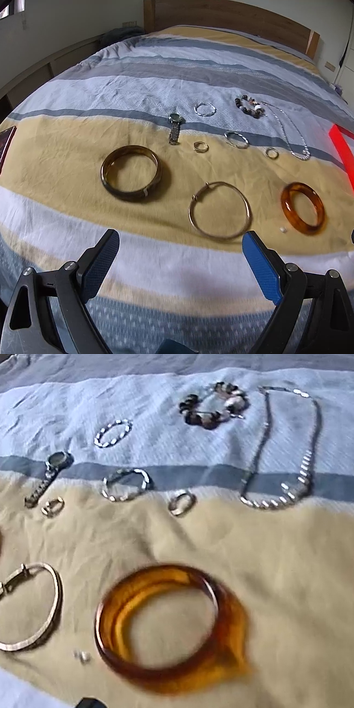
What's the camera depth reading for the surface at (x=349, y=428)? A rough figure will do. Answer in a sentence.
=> That's 27 cm.
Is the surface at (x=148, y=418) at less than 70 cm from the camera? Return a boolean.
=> True
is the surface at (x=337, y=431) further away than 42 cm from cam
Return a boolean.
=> False
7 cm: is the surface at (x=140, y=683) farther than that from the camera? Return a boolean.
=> True
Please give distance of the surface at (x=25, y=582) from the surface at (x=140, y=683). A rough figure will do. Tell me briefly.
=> Straight line: 13 cm.
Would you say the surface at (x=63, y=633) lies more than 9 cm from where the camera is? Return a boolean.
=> True
